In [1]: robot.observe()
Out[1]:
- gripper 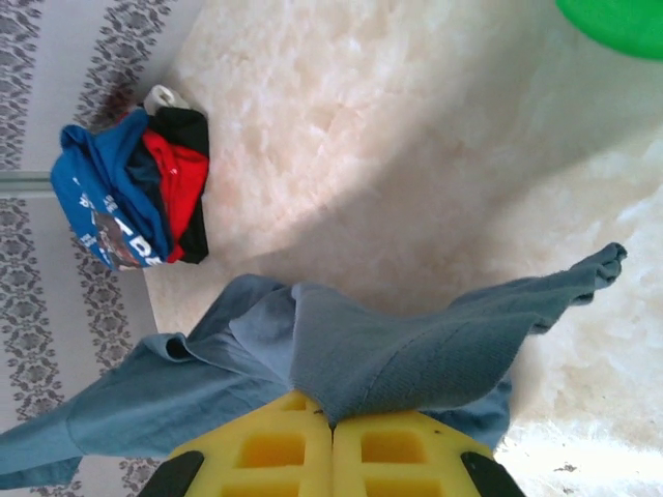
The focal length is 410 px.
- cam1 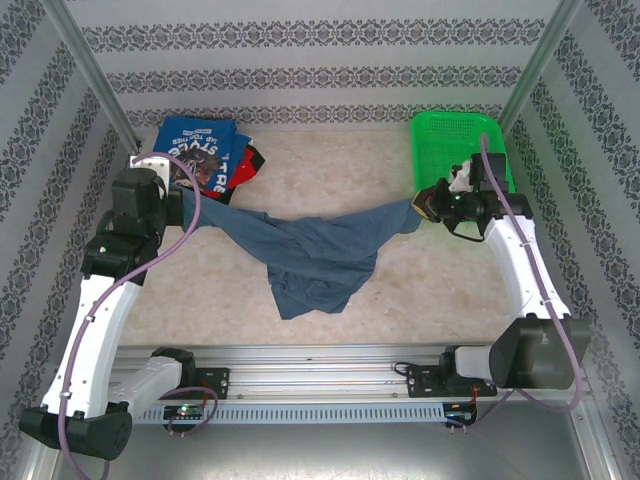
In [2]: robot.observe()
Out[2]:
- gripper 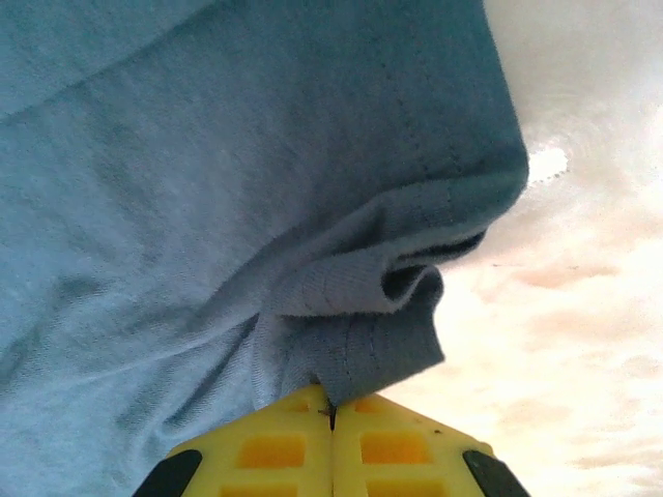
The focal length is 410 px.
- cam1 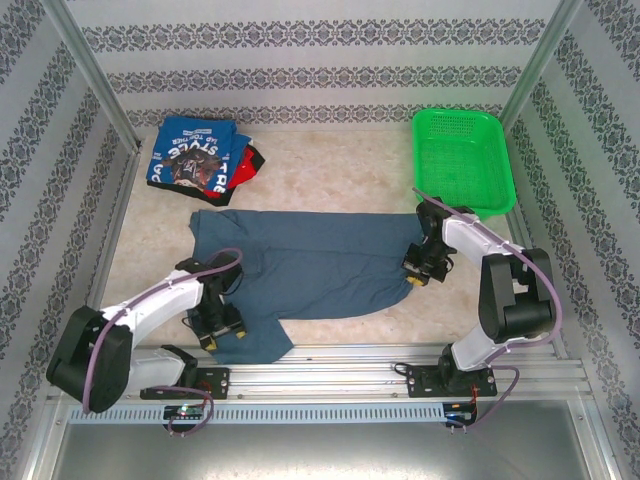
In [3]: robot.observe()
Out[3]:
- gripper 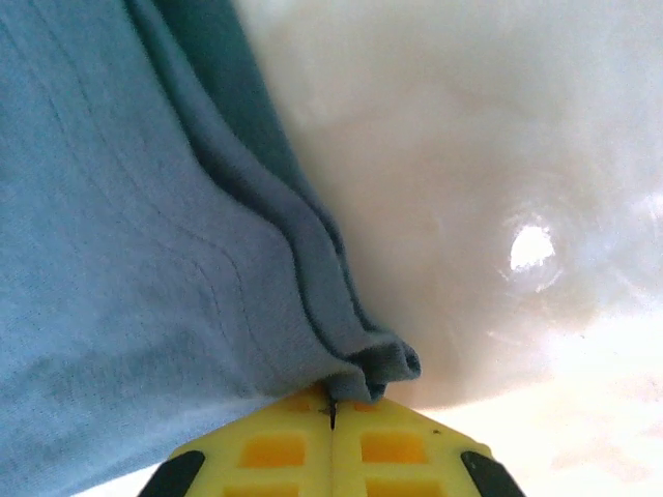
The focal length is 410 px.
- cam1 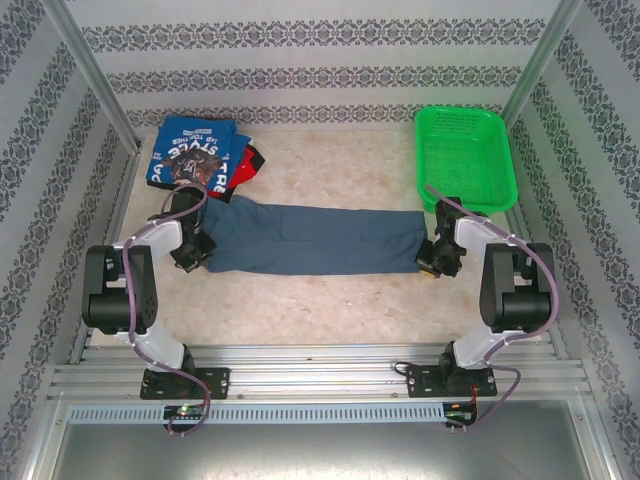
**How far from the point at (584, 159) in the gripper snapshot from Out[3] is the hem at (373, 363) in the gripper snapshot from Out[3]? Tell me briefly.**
~5 centimetres

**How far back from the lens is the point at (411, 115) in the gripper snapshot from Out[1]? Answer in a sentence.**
The depth is 32 centimetres.

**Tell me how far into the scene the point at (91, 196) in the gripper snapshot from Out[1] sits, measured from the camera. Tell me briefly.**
Maybe 52 centimetres.

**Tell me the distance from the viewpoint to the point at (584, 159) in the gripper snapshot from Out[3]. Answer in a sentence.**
I'd say 6 centimetres.

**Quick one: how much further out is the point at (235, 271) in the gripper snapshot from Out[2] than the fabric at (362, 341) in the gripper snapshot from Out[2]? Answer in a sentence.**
Depth difference is 2 centimetres.

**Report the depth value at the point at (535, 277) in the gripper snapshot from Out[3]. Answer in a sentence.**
It's about 7 centimetres away.

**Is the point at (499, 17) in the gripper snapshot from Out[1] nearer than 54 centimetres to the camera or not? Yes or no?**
Yes.

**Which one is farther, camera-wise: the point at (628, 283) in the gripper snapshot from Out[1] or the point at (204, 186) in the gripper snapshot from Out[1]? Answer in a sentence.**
That would be the point at (204, 186) in the gripper snapshot from Out[1].

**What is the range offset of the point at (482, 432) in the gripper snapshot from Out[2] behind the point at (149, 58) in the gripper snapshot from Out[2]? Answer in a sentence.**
I'd say 6 centimetres.

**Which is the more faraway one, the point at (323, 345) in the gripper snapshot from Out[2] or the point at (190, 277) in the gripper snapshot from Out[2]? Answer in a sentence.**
The point at (190, 277) in the gripper snapshot from Out[2] is the more distant one.

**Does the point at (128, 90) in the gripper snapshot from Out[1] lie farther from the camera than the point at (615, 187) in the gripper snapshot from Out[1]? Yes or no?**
Yes.

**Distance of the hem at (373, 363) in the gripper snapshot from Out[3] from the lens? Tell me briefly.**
Roughly 8 centimetres.

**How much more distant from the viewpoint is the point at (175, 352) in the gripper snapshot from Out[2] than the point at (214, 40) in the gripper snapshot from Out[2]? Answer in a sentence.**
The point at (175, 352) in the gripper snapshot from Out[2] is farther by 5 centimetres.

